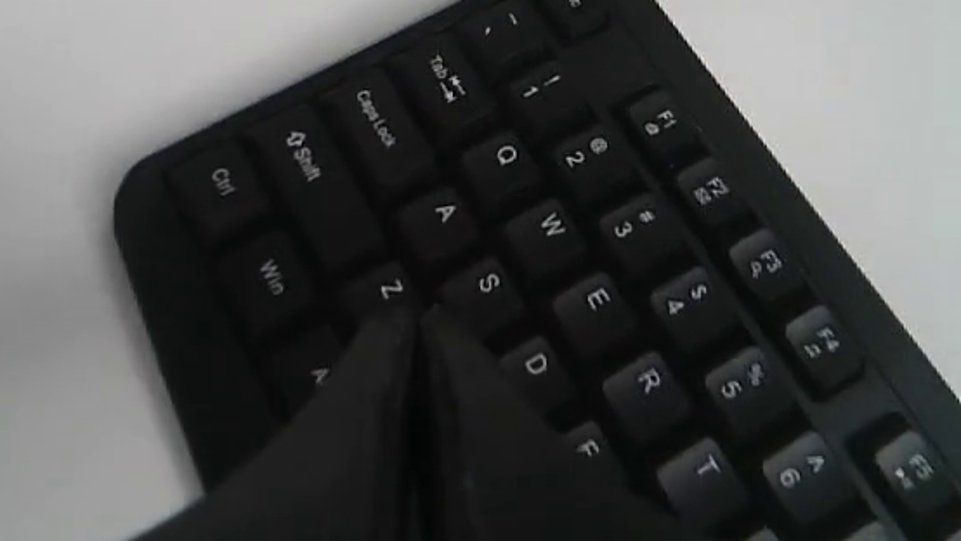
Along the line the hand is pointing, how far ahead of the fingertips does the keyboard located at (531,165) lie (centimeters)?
8 cm.
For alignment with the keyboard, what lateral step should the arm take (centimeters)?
Right by 3 cm.
